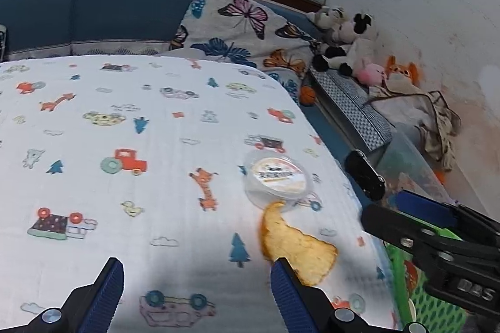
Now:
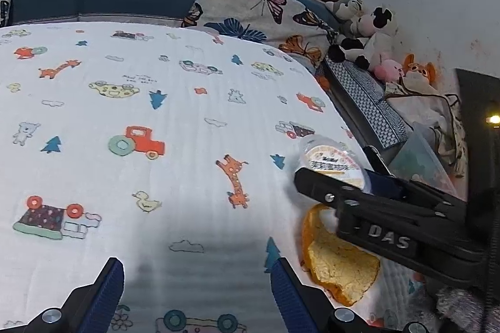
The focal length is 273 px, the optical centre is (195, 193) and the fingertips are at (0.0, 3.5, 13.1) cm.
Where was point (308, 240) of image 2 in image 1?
[265, 232]
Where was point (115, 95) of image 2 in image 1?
[105, 123]
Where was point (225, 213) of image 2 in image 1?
[197, 215]
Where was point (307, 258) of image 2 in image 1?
[265, 247]
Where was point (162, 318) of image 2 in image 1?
[144, 297]
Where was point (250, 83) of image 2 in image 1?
[223, 104]
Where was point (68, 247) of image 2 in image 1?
[71, 246]
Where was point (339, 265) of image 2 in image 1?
[299, 254]
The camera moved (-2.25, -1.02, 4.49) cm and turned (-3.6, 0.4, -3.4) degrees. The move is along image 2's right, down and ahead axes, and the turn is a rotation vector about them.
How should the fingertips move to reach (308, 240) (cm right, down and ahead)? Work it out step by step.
Match in image 1: (265, 232)
Lens distortion: too large to triangulate
Depth by eye ≈ 17.2 cm
Right of the camera ≈ 7.7 cm
Down from the camera ≈ 3.2 cm
Offset = (right, down, depth) - fingertips = (7.7, 3.2, 17.2) - (0.0, 3.5, 13.1) = (7.7, -0.3, 4.1) cm
Is that point where the fingertips would close? no
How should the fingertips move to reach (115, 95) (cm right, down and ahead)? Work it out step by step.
Match in image 1: (105, 123)
Lens distortion: small
Corrected for the turn = (105, 123) rotated by (3.6, -0.4, 3.4) degrees = (106, 99)
Disparity in x = 106 - 115 = -9 px, too small to triangulate
Depth by eye ≈ 24.0 cm
Right of the camera ≈ -7.6 cm
Down from the camera ≈ -9.3 cm
Offset = (right, down, depth) - fingertips = (-7.6, -9.3, 24.0) - (0.0, 3.5, 13.1) = (-7.6, -12.8, 10.9) cm
Is that point where the fingertips would close? no
